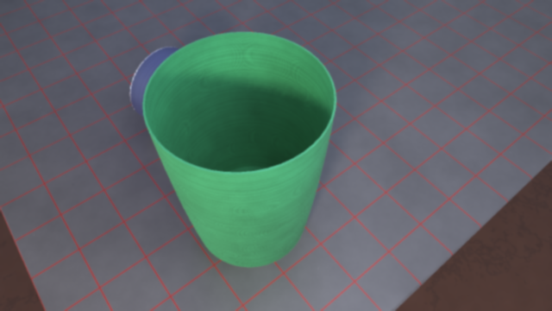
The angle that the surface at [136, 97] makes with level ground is 68°.
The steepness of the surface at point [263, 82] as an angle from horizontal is 89°.
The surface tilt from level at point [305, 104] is 88°.
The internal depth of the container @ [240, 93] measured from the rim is 166 mm.
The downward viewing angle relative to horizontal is 55°.
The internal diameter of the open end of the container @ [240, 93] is 121 mm.
